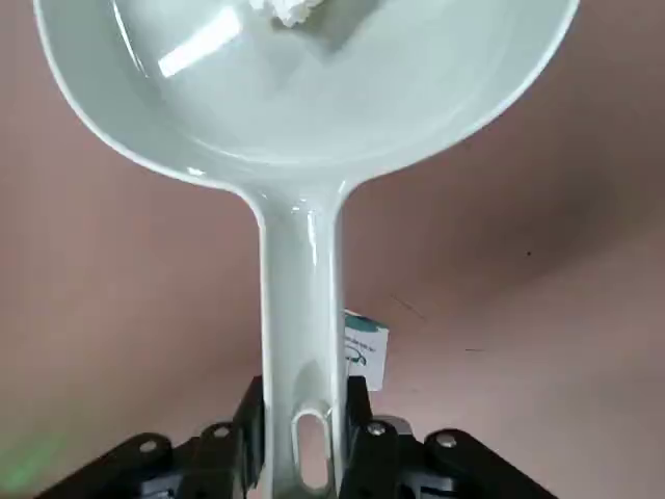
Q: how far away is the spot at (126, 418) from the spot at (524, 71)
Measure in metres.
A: About 0.489 metres, straight-line.
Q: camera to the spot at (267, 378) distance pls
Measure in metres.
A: About 0.136 metres from the camera.
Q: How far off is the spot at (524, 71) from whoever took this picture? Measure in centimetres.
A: Approximately 14.1 centimetres.
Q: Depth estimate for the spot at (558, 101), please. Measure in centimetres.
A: I'd estimate 30.6 centimetres.
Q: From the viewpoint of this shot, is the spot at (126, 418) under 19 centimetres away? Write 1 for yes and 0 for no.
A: 0
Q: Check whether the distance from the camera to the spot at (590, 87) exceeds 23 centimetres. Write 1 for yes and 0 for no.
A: 1
